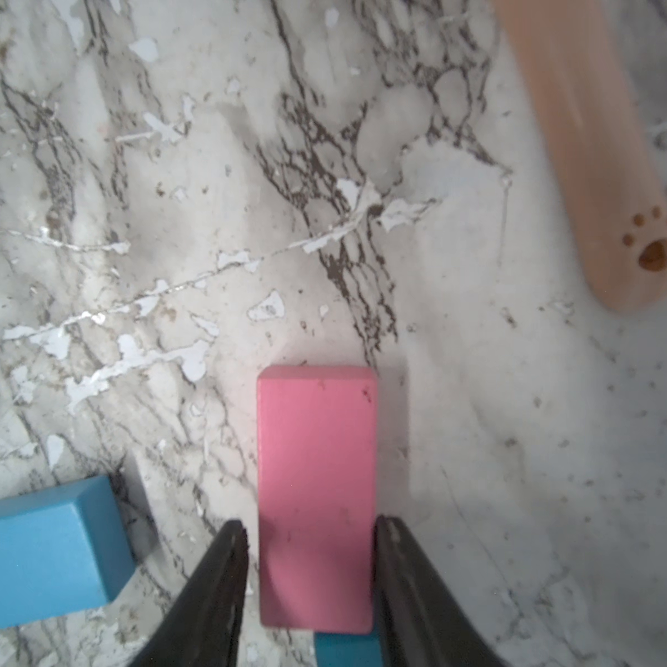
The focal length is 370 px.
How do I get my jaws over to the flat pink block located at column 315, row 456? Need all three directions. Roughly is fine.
right by 3 millimeters, up by 24 millimeters and forward by 4 millimeters
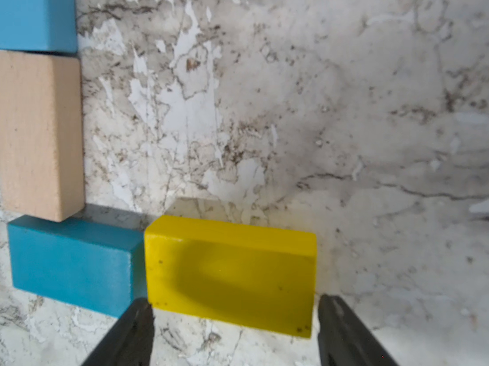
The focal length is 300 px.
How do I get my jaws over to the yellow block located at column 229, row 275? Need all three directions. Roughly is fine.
left by 0 millimeters, up by 12 millimeters and forward by 5 millimeters
